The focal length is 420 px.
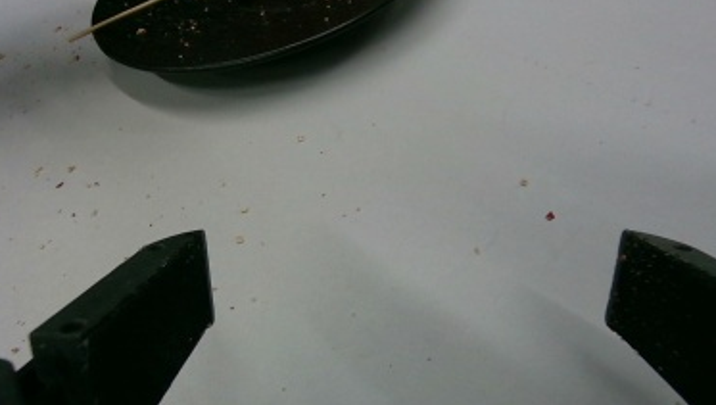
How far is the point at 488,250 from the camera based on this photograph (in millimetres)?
130

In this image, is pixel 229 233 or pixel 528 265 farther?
pixel 229 233

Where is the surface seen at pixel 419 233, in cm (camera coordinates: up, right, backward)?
(-1.0, 2.1, -13.9)

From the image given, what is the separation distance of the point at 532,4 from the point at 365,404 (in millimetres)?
192

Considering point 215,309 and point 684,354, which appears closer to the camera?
point 684,354

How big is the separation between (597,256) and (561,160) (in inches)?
1.50

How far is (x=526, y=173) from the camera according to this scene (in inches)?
5.66

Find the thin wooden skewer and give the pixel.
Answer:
(135, 8)

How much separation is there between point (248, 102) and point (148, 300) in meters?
0.149

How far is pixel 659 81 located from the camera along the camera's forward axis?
0.508 ft

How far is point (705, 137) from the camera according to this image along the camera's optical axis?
0.448 ft

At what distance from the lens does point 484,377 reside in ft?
0.359

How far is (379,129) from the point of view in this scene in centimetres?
17.2

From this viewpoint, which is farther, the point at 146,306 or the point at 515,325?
the point at 515,325

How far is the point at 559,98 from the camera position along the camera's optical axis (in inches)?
6.33

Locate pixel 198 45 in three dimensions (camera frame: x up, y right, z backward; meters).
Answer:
(0.079, -0.080, -0.211)

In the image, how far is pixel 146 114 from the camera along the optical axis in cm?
21.4

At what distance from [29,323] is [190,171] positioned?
0.259 ft
